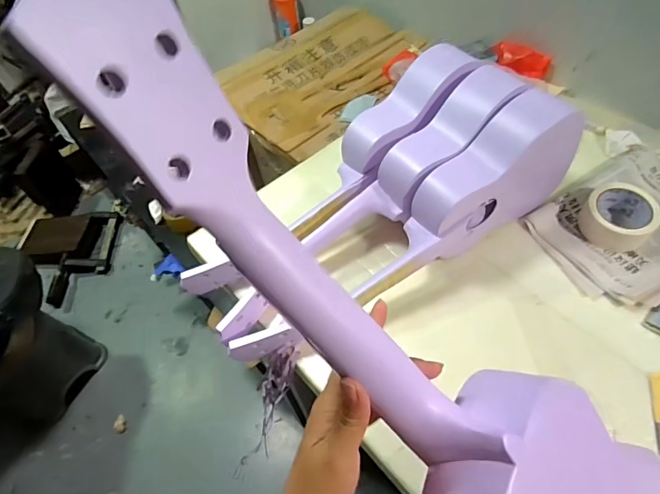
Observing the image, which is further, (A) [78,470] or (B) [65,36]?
(A) [78,470]

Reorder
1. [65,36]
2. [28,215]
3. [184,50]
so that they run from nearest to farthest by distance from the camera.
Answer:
[65,36]
[184,50]
[28,215]

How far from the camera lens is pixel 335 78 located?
105.7 cm

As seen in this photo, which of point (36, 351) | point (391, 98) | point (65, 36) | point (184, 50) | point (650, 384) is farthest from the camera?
point (36, 351)

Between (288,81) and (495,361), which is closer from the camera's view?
(495,361)

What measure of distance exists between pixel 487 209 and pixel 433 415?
43.7 cm

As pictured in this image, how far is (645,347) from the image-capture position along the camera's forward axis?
57.4 cm

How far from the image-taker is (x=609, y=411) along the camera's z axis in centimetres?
54.0

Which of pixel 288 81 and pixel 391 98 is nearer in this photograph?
pixel 391 98

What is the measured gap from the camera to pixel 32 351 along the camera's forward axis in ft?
3.939

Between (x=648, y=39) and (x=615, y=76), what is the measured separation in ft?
0.252

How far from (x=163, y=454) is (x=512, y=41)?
4.554 feet

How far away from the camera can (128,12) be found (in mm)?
170

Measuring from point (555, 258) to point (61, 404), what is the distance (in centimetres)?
138.8

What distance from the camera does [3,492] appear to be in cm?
123.2

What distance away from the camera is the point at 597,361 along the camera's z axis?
580 mm

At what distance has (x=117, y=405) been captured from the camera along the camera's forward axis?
1334 millimetres

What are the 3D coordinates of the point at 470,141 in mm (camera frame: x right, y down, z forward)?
(202, -150, 617)

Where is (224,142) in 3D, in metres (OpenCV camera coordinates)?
(-0.050, -0.050, 0.210)

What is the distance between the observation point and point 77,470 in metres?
1.249

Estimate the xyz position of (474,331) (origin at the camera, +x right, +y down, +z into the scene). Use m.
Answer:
(0.208, 0.121, 0.618)

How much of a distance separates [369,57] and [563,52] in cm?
43.8
